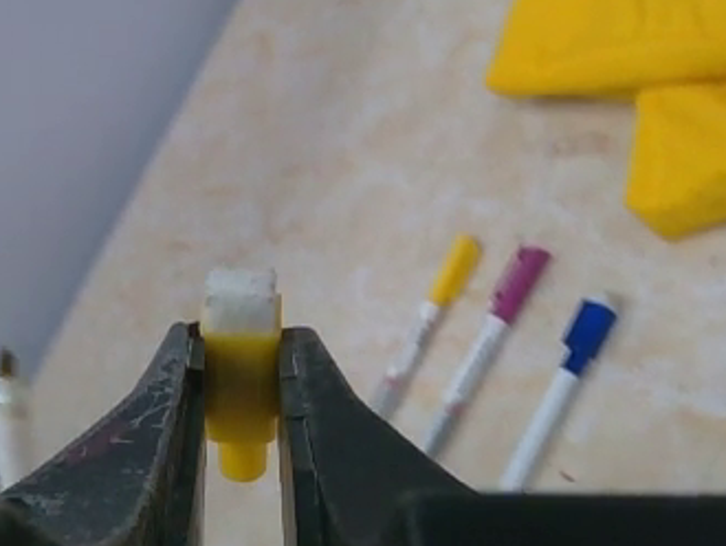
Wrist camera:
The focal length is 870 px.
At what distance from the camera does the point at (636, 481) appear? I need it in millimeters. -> Seen from the camera, the point at (636, 481) lies at a depth of 353 millimeters.
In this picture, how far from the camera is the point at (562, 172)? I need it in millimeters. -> The point at (562, 172) is at a depth of 464 millimeters.
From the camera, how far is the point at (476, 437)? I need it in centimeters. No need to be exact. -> The depth of the point at (476, 437) is 41 centimeters.
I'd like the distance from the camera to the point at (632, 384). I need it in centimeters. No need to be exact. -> The depth of the point at (632, 384) is 38 centimeters.
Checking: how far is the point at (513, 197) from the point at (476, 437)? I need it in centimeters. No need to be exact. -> The actual distance between the point at (513, 197) and the point at (476, 437) is close to 14 centimeters.
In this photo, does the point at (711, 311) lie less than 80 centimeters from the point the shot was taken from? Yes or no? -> Yes.
